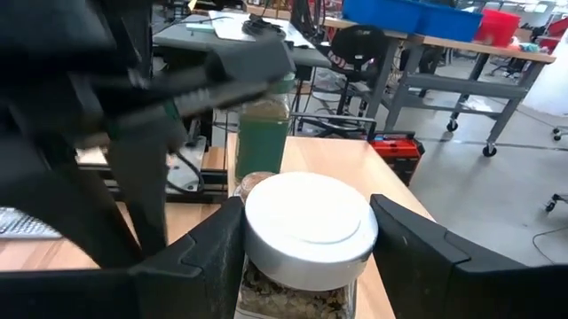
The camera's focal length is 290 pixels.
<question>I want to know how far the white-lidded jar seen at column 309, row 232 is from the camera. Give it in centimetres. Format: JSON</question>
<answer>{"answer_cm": 8.5}</answer>
